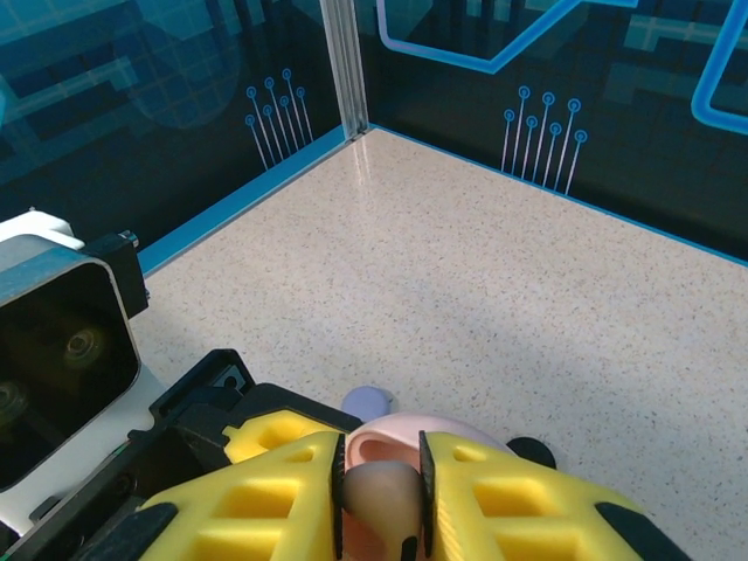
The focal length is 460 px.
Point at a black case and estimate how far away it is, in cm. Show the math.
Location: (532, 449)
Edge pixels: (510, 440), (554, 458)
Apparent size = √((554 − 510)² + (458 − 440)²) = 48 px
Actual size ≈ 4.0 cm
Depth = focal length × actual size ÷ apparent size = 460 × 4.0 ÷ 48 = 38.3 cm
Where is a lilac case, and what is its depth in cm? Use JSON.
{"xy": [367, 402], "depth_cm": 46.1}
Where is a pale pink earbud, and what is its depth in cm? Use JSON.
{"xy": [380, 505], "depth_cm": 7.8}
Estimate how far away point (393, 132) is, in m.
0.846
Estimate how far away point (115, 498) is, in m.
0.117
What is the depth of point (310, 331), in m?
0.553
